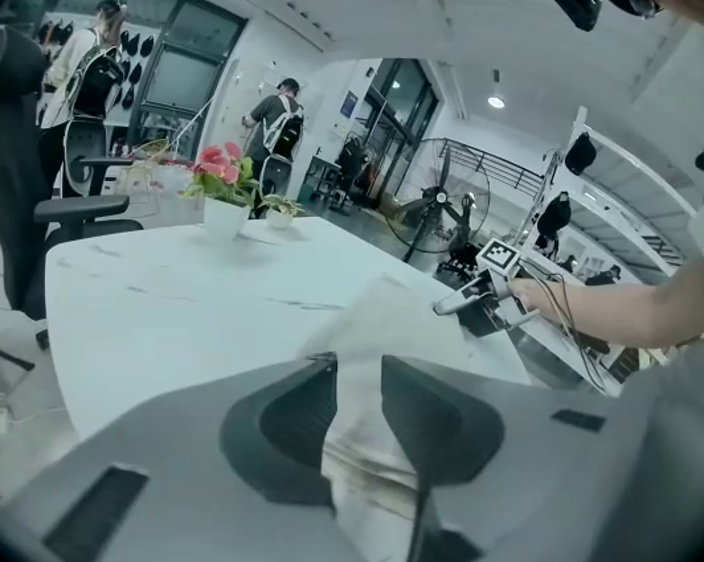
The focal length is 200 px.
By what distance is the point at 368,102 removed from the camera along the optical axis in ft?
11.452

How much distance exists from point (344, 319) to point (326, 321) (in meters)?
0.030

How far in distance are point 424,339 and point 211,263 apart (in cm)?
33.8

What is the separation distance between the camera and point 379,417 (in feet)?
0.550

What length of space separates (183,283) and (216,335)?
8.6cm

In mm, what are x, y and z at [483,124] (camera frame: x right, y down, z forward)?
(4499, -5237, 4827)

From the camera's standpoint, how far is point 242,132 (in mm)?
1788

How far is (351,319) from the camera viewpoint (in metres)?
0.281

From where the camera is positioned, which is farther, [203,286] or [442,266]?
[442,266]

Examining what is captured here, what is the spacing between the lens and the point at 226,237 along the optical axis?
30.8 cm

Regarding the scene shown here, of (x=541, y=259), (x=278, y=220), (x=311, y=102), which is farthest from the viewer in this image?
(x=311, y=102)

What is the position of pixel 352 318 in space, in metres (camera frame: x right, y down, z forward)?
(0.001, 0.053, 0.285)

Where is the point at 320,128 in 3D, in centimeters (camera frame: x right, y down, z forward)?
(-54.3, -254.5, 279.2)

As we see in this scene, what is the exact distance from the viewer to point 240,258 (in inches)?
11.34

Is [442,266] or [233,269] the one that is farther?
[442,266]

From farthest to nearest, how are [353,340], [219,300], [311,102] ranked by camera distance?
1. [311,102]
2. [353,340]
3. [219,300]

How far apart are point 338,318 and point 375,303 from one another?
0.094m

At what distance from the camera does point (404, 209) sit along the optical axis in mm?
1265

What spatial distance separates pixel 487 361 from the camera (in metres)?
0.318

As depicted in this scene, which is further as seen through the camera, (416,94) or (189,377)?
(416,94)

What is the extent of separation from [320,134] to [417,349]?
3.709 metres

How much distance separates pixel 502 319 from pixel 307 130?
332.5 cm

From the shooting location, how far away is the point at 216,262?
254 mm
